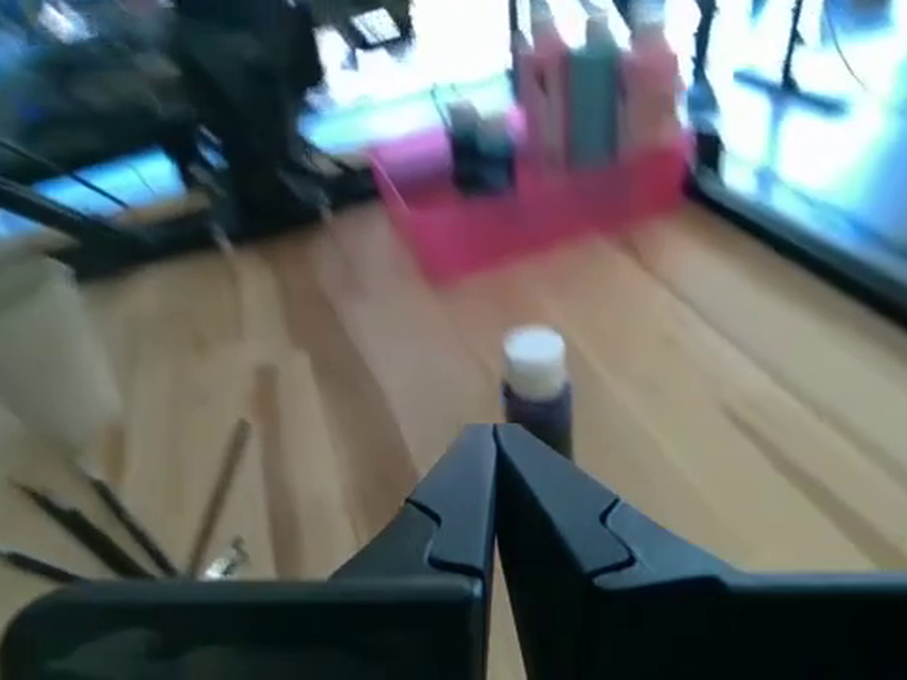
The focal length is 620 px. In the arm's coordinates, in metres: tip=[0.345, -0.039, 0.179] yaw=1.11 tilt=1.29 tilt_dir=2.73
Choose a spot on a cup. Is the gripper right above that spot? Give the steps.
Cup: at (8, 322)
Spot straight below the gripper: below the image
Offset right in the image ≈ -0.279 m
Offset up in the image ≈ 0.209 m
Image right, in the arm's axes = (cos(yaw), sin(yaw)) = (cos(1.11), sin(1.11)) = (0.445, 0.896)
Image up, in the arm's axes = (-sin(yaw), cos(yaw)) = (-0.896, 0.445)
Move = offset right × image right + offset up × image up = -0.279 × (0.445, 0.896) + 0.209 × (-0.896, 0.445) = (-0.311, -0.157) m
New position = tip + move = (0.345, -0.039) + (-0.311, -0.157) = (0.034, -0.196) m
Length of the move = √((-0.311)² + (-0.157)²) = 0.348 m
Lined up (within 0.02 m)? 0.348 ≥ 0.02, so no
